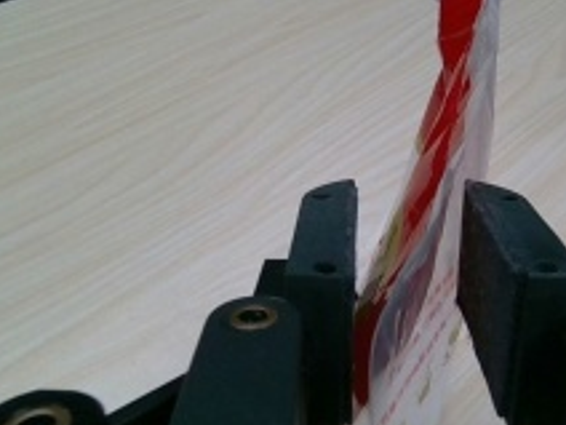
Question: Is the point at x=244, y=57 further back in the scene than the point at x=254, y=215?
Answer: Yes.

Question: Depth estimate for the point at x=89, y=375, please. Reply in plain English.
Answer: About 28.4 centimetres from the camera.

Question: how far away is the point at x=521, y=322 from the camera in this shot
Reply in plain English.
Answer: I'd estimate 7.7 centimetres.

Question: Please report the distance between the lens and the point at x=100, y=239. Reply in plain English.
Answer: 33.7 centimetres from the camera.

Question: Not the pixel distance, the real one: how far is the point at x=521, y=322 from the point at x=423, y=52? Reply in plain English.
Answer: Looks like 40.3 centimetres.

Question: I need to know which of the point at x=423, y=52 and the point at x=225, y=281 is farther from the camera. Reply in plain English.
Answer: The point at x=423, y=52 is further away.

